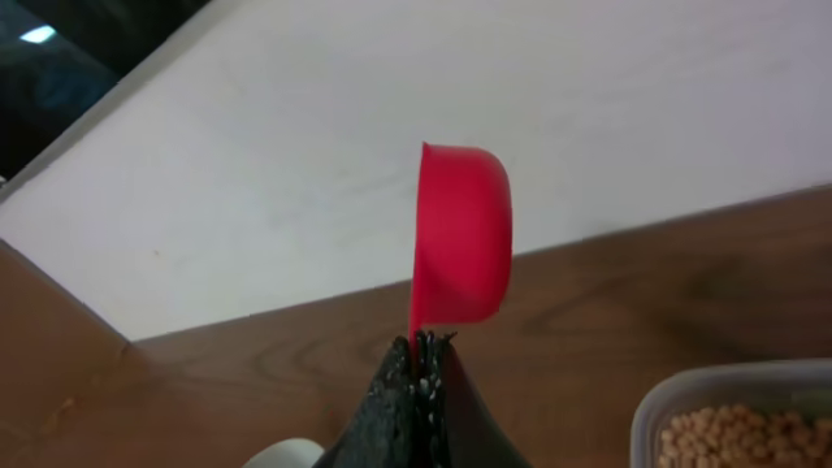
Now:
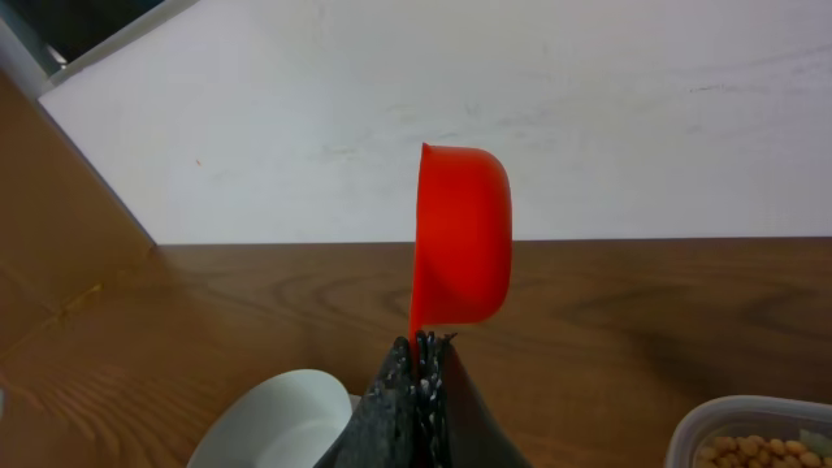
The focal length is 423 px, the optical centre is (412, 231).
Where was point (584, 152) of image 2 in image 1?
[515, 170]
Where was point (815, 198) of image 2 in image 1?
[725, 171]
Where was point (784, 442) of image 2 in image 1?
[731, 408]
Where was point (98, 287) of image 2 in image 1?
[72, 401]
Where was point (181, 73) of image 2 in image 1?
[123, 170]
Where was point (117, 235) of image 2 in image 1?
[86, 342]
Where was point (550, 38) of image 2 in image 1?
[457, 75]
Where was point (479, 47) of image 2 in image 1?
[396, 95]
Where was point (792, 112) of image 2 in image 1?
[681, 101]
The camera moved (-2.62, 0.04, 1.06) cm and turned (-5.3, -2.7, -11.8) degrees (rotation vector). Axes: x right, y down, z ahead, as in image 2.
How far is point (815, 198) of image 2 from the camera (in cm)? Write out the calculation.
Match in image 1: (725, 171)
Lens distortion: small
Corrected for the turn = (725, 171) rotated by (5.3, 2.7, 11.8) degrees = (771, 199)
Shift in x = 771 - 815 = -44 px
Pixels from centre = 771 - 412 = 359 px
Depth = (focal length * move right - pixels from centre * move ahead) / shift = (423 * (-2.62) - 359 * 1.06) / (-44) = (-1108.26 - 380.54) / (-44) = -1488.8 / (-44) = 33.8 cm
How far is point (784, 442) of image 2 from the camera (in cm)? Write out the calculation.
Match in image 1: (731, 408)
Lens distortion: small
Corrected for the turn = (731, 408) rotated by (5.3, 2.7, 11.8) degrees = (710, 431)
Shift in x = 710 - 784 = -74 px
Pixels from centre = 710 - 412 = 298 px
Depth = (focal length * move right - pixels from centre * move ahead) / shift = (423 * (-2.62) - 298 * 1.06) / (-74) = (-1108.26 - 315.88) / (-74) = -1424.14 / (-74) = 19.2 cm
